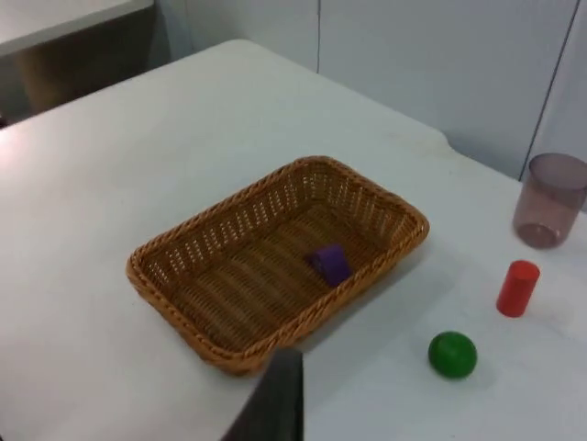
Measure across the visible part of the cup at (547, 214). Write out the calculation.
Real size: about 11.3 cm
Opposite edges: (537, 247), (566, 154)
Size in pixels = sqrt((566 - 537)^2 + (247 - 154)^2) = 97 px
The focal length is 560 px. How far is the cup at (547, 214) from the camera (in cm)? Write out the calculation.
Distance from the camera = focal length * real size / size in pixels = 560 * 11.3 / 97 = 65.2 cm
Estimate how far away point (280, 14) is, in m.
1.027
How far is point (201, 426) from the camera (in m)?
0.506
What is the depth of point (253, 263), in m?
0.649
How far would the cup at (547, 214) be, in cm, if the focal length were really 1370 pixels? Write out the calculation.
Distance from the camera = focal length * real size / size in pixels = 1370 * 11.3 / 97 = 159.6 cm
